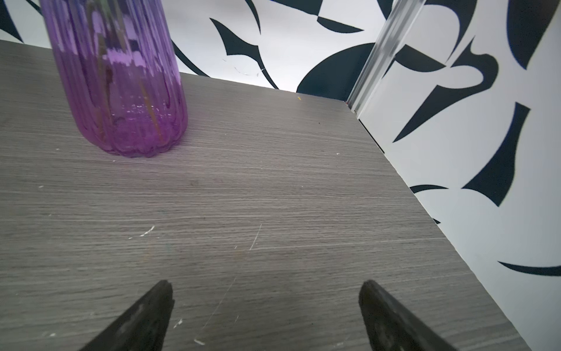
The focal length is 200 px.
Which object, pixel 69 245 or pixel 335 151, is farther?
pixel 335 151

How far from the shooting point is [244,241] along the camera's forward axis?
18.0cm

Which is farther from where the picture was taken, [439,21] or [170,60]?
[439,21]

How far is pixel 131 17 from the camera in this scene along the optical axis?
0.145 metres

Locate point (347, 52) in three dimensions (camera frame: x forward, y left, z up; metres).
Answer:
(0.425, -0.169, 0.251)

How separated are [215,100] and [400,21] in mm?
395

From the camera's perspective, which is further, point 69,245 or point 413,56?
point 413,56

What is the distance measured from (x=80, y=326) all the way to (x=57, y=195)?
108 mm

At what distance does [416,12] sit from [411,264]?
1.416ft

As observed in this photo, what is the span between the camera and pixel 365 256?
0.665 ft

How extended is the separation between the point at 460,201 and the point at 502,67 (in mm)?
177

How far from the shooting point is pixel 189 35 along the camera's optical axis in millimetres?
363

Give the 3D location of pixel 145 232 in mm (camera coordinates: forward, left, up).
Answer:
(164, 104, -44)

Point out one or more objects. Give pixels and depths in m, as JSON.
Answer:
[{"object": "purple vase", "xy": [121, 91], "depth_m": 0.165}]

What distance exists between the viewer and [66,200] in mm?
166

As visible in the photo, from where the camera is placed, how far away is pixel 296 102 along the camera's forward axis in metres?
0.408

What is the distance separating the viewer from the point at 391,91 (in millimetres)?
429

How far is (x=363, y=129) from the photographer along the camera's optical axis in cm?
39.7
